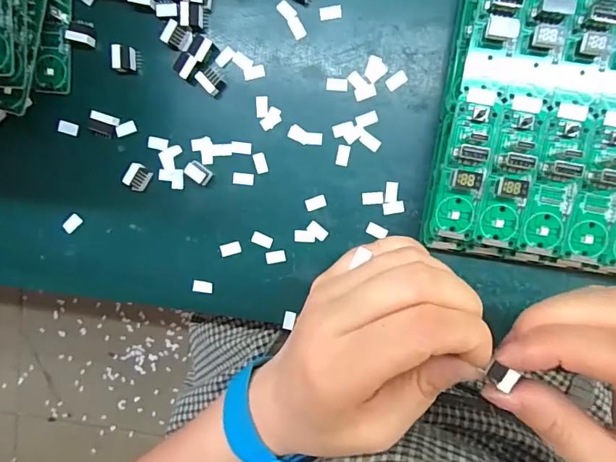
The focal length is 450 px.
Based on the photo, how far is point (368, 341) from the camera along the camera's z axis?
0.16m

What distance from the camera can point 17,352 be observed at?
1.07 metres

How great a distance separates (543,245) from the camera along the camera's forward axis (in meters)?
0.22

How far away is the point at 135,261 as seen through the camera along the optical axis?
266mm

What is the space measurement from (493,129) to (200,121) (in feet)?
0.52

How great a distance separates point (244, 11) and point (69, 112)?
0.12 meters

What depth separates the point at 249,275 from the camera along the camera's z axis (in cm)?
26.4

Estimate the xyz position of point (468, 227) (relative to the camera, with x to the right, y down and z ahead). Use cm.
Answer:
(8.0, -0.2, 22.2)

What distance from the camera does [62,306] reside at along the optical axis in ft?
3.44

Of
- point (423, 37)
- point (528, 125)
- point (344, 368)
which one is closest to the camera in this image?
point (344, 368)

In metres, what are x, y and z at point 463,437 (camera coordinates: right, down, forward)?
(0.079, 0.105, 0.225)

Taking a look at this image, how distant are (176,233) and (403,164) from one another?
13.7 cm

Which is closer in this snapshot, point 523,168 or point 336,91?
point 523,168

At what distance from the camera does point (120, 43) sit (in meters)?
0.25

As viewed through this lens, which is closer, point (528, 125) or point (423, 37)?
point (528, 125)

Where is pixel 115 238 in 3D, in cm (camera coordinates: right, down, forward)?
(-11.4, 0.5, 26.6)

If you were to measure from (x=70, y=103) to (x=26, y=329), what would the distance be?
3.274 feet

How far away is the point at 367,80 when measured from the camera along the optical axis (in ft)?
0.81

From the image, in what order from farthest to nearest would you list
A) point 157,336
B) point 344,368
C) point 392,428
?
point 157,336
point 392,428
point 344,368

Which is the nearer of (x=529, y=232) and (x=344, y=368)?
(x=344, y=368)

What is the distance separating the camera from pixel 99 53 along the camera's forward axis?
255 millimetres

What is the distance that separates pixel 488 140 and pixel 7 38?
23.6 centimetres

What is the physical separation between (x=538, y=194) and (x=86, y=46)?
255mm
